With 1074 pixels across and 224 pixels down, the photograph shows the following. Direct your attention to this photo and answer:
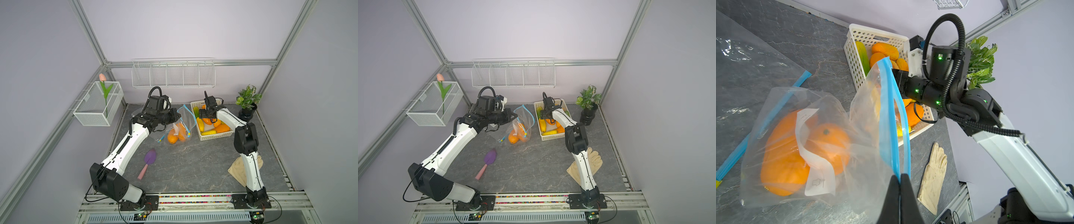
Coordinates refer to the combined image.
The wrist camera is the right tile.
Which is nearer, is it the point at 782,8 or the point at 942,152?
the point at 782,8

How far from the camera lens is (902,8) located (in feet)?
1.48

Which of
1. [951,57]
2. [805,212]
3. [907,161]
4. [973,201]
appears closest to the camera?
[907,161]

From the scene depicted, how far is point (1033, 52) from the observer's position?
51.2 centimetres

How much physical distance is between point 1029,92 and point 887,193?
73.2 cm

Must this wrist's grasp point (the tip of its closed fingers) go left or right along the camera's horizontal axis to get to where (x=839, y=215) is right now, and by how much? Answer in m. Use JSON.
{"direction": "left", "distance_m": 0.139}

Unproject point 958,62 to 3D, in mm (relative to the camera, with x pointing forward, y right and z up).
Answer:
(202, 100, 71)

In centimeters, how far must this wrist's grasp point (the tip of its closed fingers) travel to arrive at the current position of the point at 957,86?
18.3

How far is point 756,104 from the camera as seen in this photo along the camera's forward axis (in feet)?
0.83

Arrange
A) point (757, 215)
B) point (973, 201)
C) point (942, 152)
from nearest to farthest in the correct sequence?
point (757, 215) → point (942, 152) → point (973, 201)

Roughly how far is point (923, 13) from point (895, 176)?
570mm

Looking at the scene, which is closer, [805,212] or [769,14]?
[805,212]

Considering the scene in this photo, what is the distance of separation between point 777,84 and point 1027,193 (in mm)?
518

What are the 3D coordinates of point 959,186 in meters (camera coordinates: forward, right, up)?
(0.672, 0.333, -0.380)

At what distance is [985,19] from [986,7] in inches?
2.80

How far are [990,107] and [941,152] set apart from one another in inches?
17.75

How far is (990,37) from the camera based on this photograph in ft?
2.01

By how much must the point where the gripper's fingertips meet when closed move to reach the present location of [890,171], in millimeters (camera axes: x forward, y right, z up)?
(-7, -4, 10)

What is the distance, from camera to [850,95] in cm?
38.4

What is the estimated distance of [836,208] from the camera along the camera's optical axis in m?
0.30

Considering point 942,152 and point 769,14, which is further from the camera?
point 942,152

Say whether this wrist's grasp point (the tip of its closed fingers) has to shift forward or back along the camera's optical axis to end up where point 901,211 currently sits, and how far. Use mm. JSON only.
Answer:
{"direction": "back", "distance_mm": 31}

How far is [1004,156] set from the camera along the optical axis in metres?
0.21

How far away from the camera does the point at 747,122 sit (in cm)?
24.1

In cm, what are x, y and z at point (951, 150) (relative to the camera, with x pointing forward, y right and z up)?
(70.6, 31.0, -20.7)

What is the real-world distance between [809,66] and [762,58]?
0.284 ft

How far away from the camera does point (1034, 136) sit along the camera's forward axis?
52.4 cm
